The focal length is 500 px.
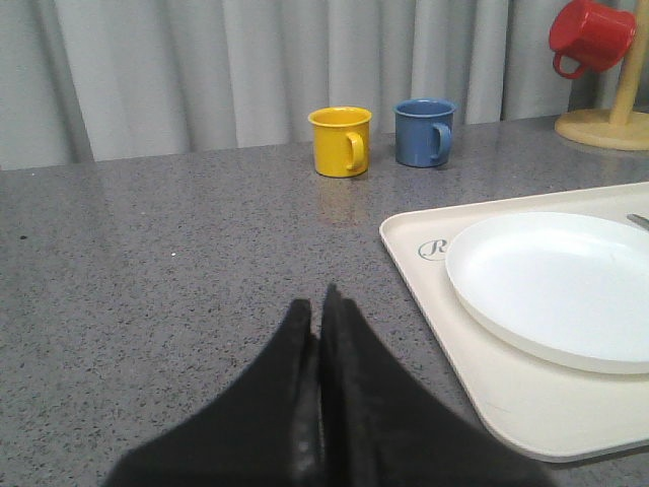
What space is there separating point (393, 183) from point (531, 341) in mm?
299

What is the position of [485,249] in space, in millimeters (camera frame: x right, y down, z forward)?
(137, 24, 426)

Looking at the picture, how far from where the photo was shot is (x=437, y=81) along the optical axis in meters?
0.724

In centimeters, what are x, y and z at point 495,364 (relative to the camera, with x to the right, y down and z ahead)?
(10.7, 9.1, 31.6)

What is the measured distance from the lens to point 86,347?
1.151ft

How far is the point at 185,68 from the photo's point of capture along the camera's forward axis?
0.673 meters

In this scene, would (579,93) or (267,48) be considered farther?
(579,93)

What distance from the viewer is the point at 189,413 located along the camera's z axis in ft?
0.963

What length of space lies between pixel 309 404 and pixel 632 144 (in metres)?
0.685

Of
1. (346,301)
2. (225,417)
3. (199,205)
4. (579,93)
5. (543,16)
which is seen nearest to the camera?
(225,417)

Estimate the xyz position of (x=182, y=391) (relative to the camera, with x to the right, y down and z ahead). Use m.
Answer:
(-0.089, 0.106, 0.311)

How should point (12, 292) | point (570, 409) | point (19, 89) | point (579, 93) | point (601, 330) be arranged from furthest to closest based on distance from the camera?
point (579, 93) > point (19, 89) > point (12, 292) > point (601, 330) > point (570, 409)

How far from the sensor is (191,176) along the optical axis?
0.630m

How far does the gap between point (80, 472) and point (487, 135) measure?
63.4 cm

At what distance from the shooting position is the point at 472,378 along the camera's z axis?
1.005ft

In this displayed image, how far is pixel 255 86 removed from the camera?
26.84 inches

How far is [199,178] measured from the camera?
2.053 feet

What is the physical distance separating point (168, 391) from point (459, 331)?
19.6 cm

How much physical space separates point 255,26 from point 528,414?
55.0 cm

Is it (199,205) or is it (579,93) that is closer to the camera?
(199,205)

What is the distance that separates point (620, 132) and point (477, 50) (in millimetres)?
221

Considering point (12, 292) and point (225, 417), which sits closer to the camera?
point (225, 417)

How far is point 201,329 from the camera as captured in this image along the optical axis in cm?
36.2
